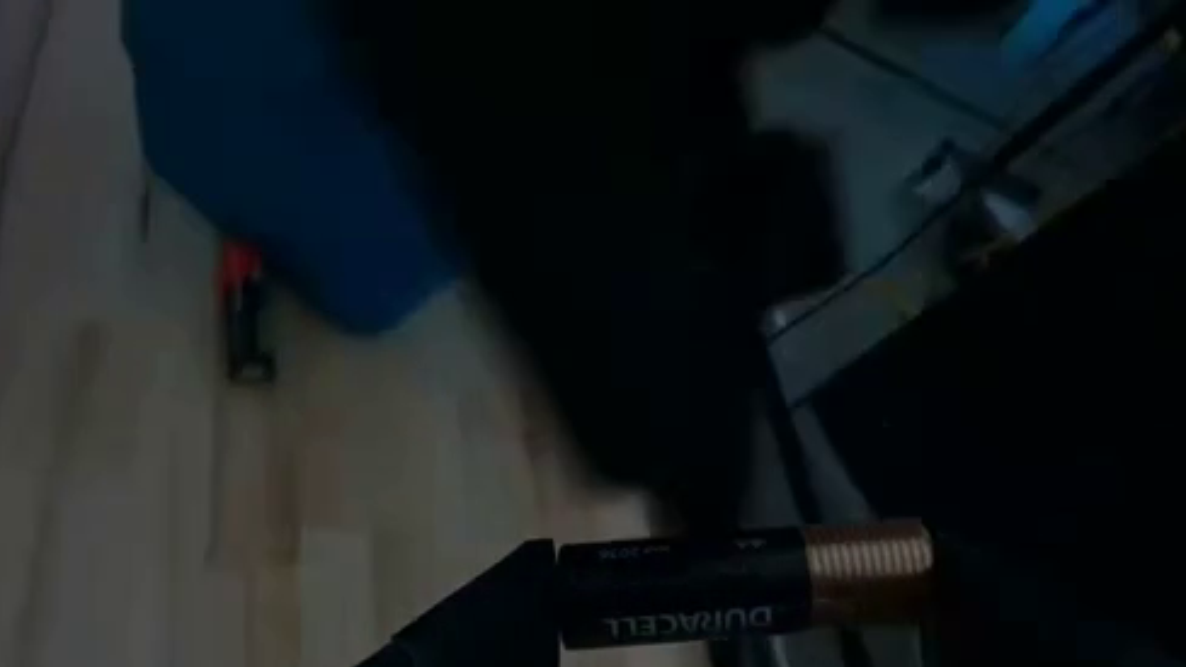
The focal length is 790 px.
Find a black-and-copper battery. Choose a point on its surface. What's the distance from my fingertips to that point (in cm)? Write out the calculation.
Where the fingertips would meet: at (734, 574), depth ~ 10.9 cm
Black-and-copper battery: at (782, 580), depth ~ 9.4 cm
Ahead = object depth - fingertip depth = 9.4 - 10.9 = -1.5 cm
Right of the fingertips ~ 0.4 cm
Down from the fingertips ~ -0.2 cm
Total distance = sqrt(ahead**2 + right**2 + down**2) = sqrt((-1.5)**2 + 0.4**2 + (-0.2)**2) = 1.6 cm
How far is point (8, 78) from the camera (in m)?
0.27
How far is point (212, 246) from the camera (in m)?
0.28
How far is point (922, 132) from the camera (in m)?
2.92
